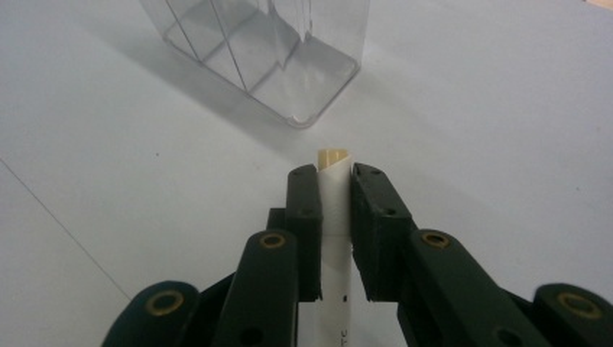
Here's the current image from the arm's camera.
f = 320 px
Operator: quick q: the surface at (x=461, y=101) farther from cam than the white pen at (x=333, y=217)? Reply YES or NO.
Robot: YES.
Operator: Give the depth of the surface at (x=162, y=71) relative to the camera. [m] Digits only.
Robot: 0.200
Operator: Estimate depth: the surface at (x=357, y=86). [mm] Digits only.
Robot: 185
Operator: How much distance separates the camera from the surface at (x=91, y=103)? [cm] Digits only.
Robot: 19.4
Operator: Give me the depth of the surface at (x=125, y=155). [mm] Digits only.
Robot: 177
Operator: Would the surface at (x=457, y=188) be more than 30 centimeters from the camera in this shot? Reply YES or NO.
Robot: NO.
